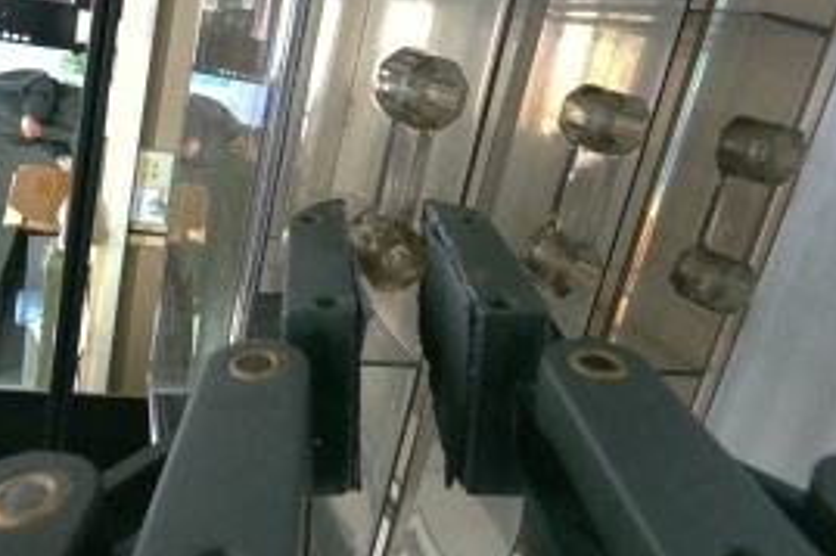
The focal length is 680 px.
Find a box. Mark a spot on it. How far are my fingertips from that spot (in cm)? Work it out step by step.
Where the fingertips would meet: pixel (386, 256), depth: about 11.4 cm
Box: pixel (38, 187), depth: about 159.7 cm
Forward = object depth - fingertip depth = 159.7 - 11.4 = 148.3 cm
Right of the fingertips: about -69.8 cm
Down from the fingertips: about -6.5 cm
Distance = sqrt(forward^2 + right^2 + down^2) = sqrt(148.3^2 + (-69.8)^2 + (-6.5)^2) = 164.0 cm
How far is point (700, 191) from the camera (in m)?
0.105
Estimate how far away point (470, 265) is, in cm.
8.3
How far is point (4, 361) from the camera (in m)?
3.317
